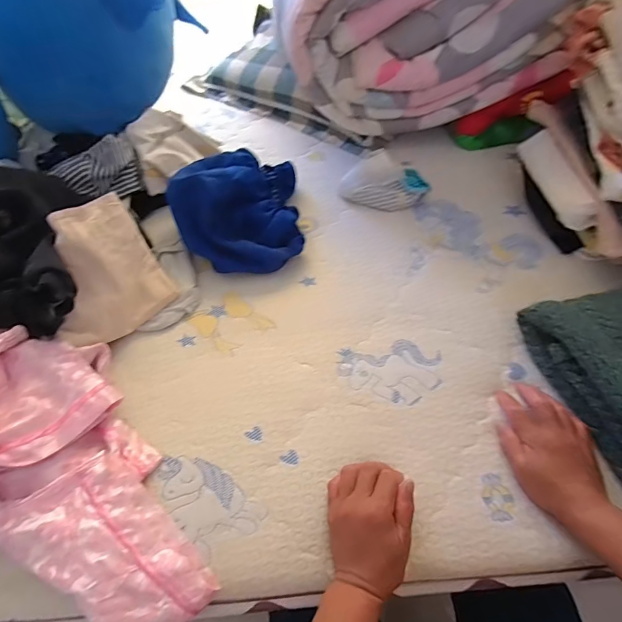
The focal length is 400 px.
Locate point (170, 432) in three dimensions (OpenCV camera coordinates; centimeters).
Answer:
(-18.1, 15.6, 48.8)

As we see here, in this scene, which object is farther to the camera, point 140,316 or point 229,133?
point 229,133

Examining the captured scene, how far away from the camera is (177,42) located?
1203mm

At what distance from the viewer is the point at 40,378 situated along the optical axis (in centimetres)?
46.1

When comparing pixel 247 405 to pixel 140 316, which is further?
pixel 140 316

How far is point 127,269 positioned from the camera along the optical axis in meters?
0.577

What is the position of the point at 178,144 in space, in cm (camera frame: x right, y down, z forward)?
(-25.3, -31.2, 76.9)

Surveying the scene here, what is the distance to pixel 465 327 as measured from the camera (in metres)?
0.595

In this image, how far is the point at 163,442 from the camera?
0.479m

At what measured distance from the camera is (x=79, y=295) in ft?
1.688

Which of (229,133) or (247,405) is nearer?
(247,405)

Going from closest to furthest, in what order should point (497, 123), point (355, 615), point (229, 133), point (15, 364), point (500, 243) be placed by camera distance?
point (355, 615) → point (15, 364) → point (500, 243) → point (497, 123) → point (229, 133)

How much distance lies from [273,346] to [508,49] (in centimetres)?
68.0

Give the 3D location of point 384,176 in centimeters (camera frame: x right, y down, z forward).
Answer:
(12.8, -23.6, 75.4)

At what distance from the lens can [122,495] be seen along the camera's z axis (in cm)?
41.3

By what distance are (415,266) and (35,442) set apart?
0.583m

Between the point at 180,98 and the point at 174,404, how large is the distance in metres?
0.869

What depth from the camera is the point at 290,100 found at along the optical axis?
3.137 ft

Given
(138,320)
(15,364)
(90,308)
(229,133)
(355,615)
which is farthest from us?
(229,133)

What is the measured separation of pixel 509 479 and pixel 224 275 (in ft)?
1.601

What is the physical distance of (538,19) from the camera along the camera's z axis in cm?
72.4

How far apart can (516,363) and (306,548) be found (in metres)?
0.368

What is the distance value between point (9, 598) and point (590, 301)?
77.1cm
